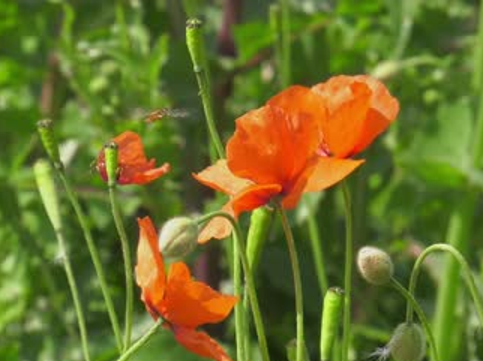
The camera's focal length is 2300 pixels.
The depth of the orange poppy flower near <182, 301> is 54 centimeters.
